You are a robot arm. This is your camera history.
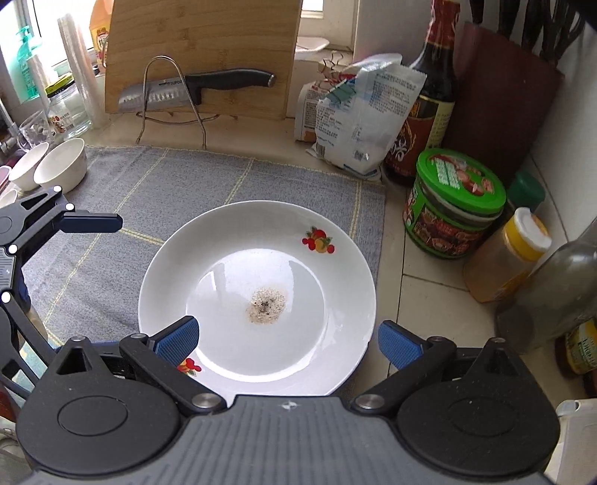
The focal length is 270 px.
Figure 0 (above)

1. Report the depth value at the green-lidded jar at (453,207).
21.3 centimetres
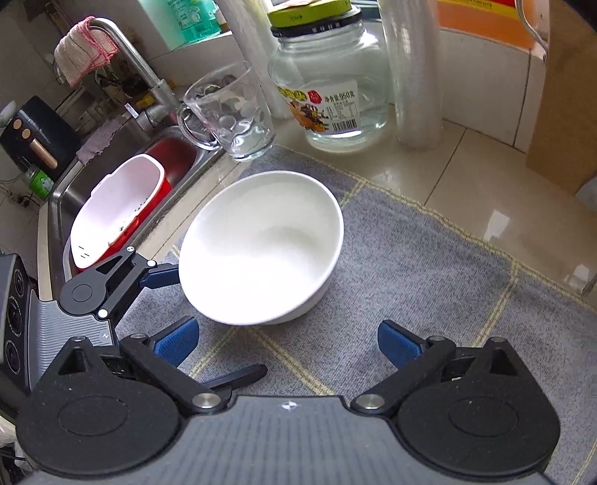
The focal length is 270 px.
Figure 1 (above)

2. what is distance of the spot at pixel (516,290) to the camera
14.3 centimetres
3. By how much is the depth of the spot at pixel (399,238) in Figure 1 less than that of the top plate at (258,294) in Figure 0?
3.8 centimetres
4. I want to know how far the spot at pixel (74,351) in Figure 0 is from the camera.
6.8 centimetres
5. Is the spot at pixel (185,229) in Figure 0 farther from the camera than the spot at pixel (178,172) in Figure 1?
nope
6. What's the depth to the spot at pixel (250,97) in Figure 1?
23.9 centimetres
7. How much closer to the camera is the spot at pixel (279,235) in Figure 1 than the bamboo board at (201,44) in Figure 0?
7.1 centimetres
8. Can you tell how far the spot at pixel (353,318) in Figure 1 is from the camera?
17.6 centimetres
